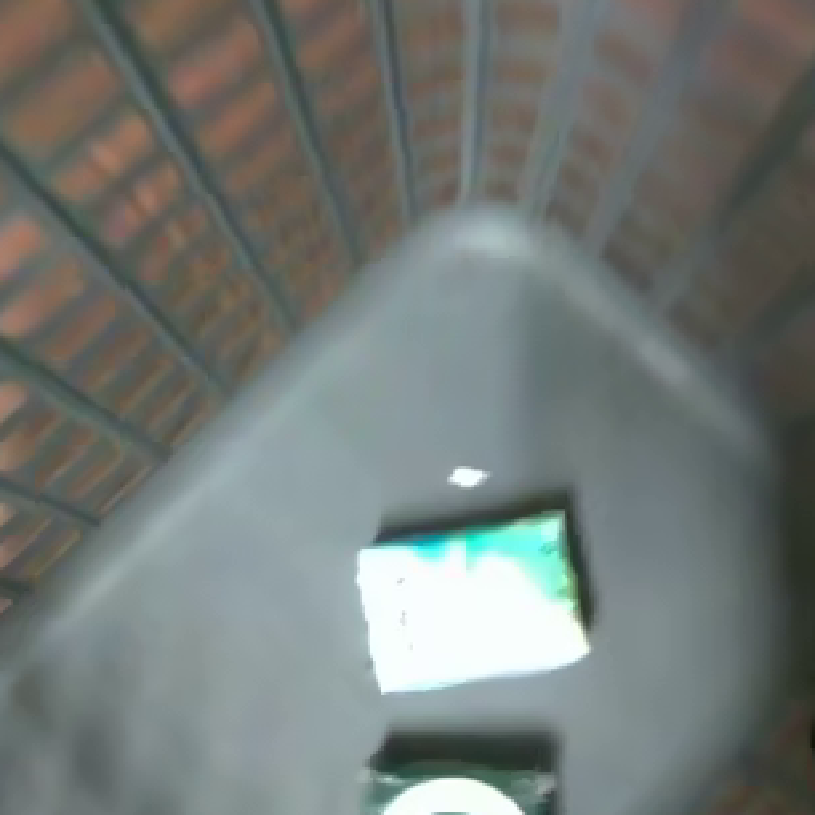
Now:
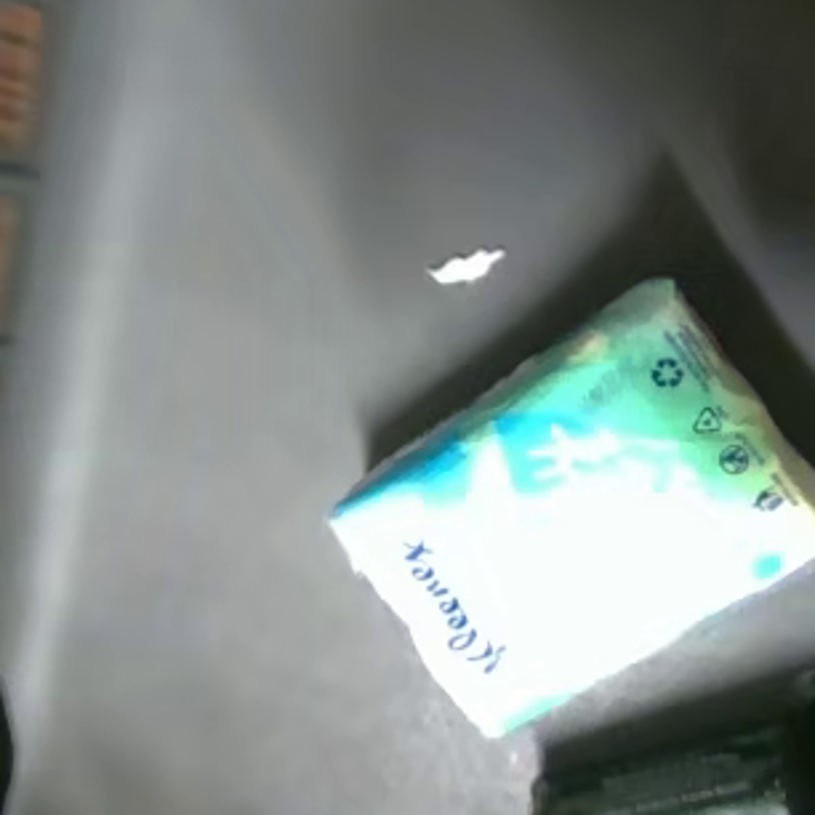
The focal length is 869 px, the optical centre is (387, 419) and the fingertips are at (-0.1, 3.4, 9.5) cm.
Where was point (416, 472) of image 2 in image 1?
[421, 541]
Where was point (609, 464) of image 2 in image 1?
[510, 575]
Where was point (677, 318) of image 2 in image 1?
[560, 526]
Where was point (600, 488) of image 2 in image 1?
[499, 578]
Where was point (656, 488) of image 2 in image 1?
[526, 592]
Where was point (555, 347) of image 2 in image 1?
[499, 522]
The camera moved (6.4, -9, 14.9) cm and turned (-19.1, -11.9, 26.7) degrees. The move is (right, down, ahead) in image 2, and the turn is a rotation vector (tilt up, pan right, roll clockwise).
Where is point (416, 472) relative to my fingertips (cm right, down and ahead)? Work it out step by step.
Same point in image 1: (421, 541)
Lens distortion: small
Corrected for the turn = (421, 541) rotated by (19.1, 11.9, -26.7) degrees = (588, 184)
Shift in y = 184 - 472 = -288 px
Pixels from centre = 184 - 419 = -235 px
Depth = (focal length · move down - pixels from centre · move ahead) / shift = (869 · (-9) - (-235) · 14.9) / (-288) = (-7821 - (-3501.5)) / (-288) = -4319.5 / (-288) = 15.0 cm
Right of the camera = (x - centre x) · depth / focal length = (416 - 387) · 15.0 / 869 = 0.5 cm
Down from the camera = (y - centre y) · depth / focal length = (472 - 419) · 15.0 / 869 = 0.9 cm
From the fingertips = (right, down, depth) - fingertips = (0.5, 0.9, 15.0) - (-0.1, 3.4, 9.5) = (0.6, -2.5, 5.5) cm
Between the fingers? no
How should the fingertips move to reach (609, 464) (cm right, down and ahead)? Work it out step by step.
Same point in image 1: (510, 575)
Lens distortion: small
Corrected for the turn = (510, 575) rotated by (19.1, 11.9, -26.7) degrees = (692, 171)
Shift in y = 171 - 464 = -293 px
Pixels from centre = 171 - 419 = -248 px
Depth = (focal length · move down - pixels from centre · move ahead) / shift = (869 · (-9) - (-248) · 14.9) / (-293) = (-7821 - (-3695.2)) / (-293) = -4125.8 / (-293) = 14.1 cm
Right of the camera = (x - centre x) · depth / focal length = (609 - 387) · 14.1 / 869 = 3.6 cm
Down from the camera = (y - centre y) · depth / focal length = (464 - 419) · 14.1 / 869 = 0.7 cm
From the fingertips = (right, down, depth) - fingertips = (3.6, 0.7, 14.1) - (-0.1, 3.4, 9.5) = (3.7, -2.7, 4.6) cm
Between the fingers? no
